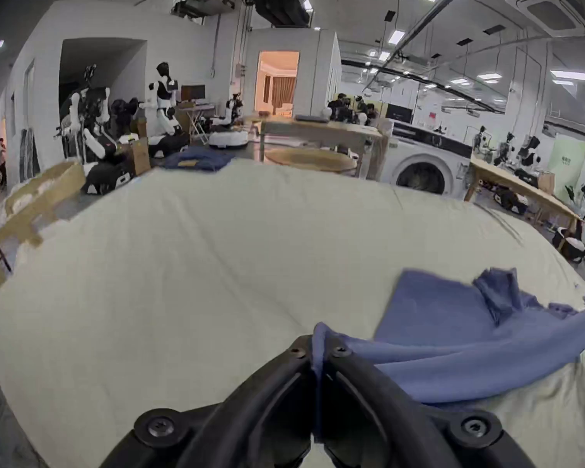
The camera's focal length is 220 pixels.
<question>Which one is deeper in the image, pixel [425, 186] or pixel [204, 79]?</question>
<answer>pixel [204, 79]</answer>
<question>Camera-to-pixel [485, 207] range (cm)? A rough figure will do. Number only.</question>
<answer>79</answer>
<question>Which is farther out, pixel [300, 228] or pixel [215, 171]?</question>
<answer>pixel [215, 171]</answer>
